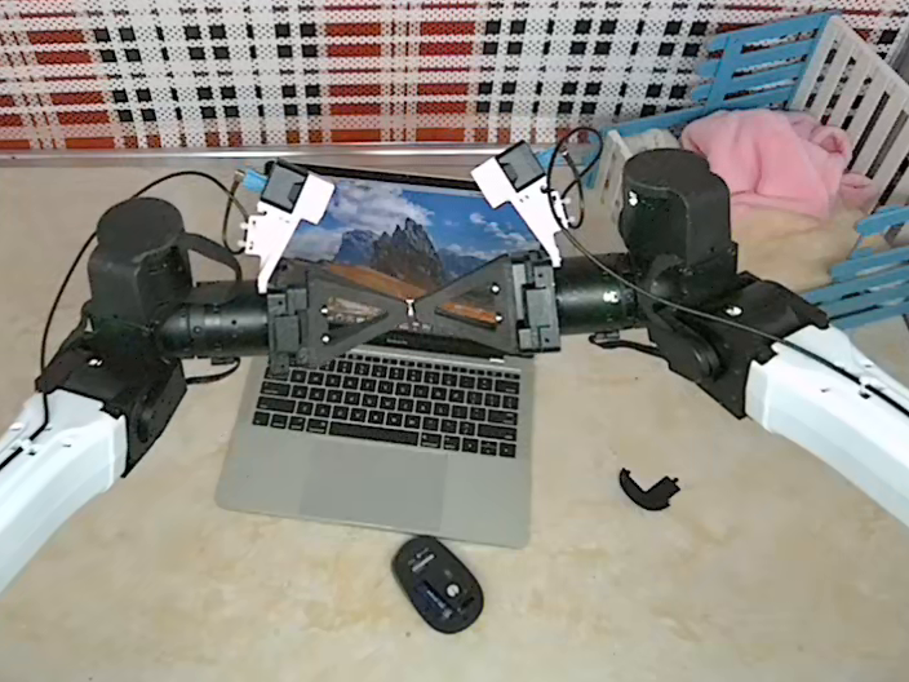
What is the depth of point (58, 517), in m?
0.548
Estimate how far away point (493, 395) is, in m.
1.001
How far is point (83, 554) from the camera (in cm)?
89.6
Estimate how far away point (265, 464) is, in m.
0.969
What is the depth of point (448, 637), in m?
0.841
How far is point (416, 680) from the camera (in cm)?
83.5
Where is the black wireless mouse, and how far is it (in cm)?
(447, 596), 84.6 cm
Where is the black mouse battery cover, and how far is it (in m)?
(656, 496), 0.937 m
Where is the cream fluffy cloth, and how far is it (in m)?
(790, 247), 1.031 m
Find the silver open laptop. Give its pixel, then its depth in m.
(435, 439), 0.970 m
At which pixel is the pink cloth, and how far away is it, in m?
(788, 164), 1.021 m
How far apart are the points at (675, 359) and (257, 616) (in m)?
0.474
